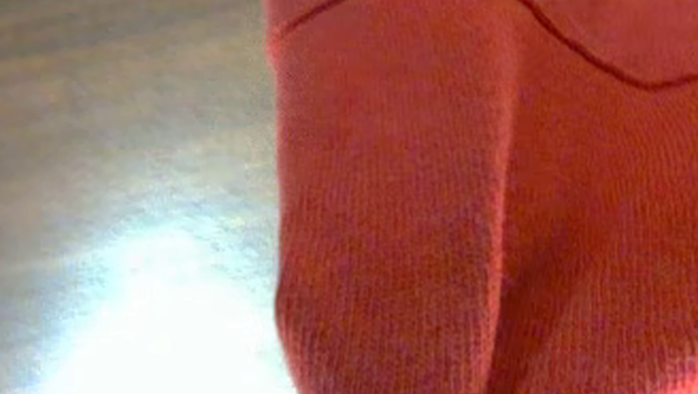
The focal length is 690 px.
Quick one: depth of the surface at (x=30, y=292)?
40cm

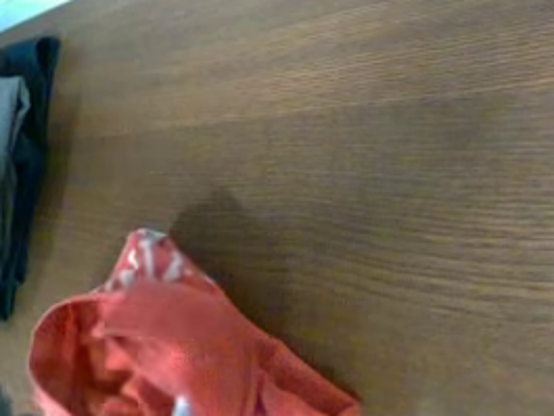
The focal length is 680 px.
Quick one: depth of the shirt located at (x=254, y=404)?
35cm

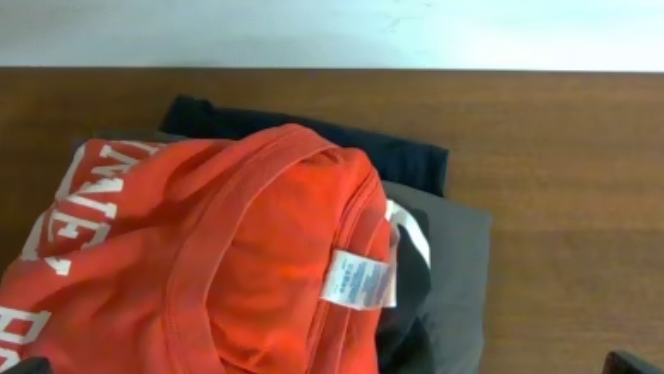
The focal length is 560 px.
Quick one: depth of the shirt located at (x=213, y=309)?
28cm

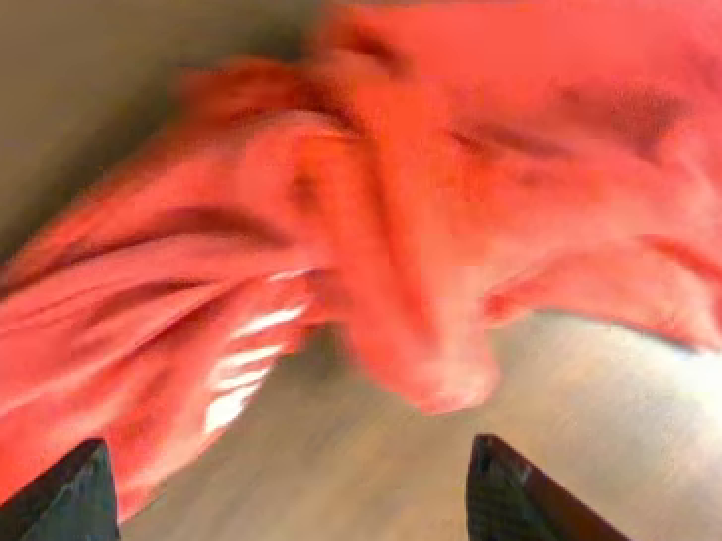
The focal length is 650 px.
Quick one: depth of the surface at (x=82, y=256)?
27cm

